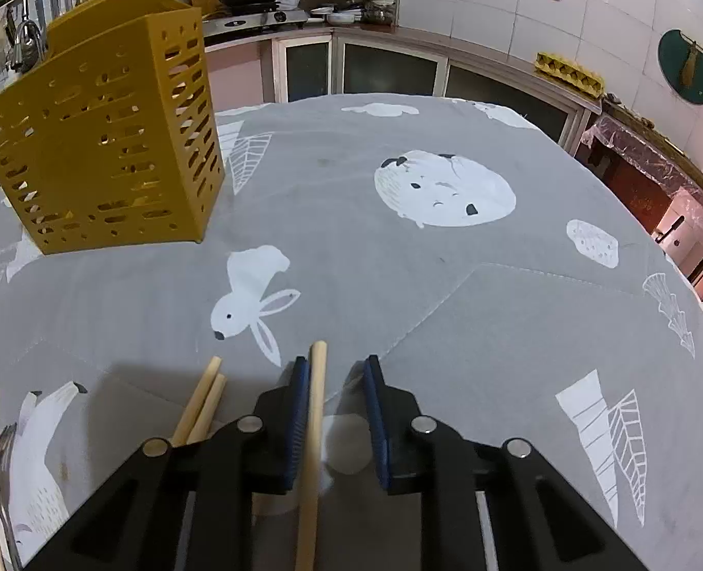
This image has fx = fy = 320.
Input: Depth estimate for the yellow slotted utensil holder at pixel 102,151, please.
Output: Roughly 11 cm.
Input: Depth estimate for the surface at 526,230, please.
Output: Roughly 19 cm.
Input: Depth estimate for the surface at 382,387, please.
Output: Roughly 10 cm.
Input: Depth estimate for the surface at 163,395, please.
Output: Roughly 11 cm.
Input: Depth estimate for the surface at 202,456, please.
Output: Roughly 6 cm.
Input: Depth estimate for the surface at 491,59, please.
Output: Roughly 77 cm.
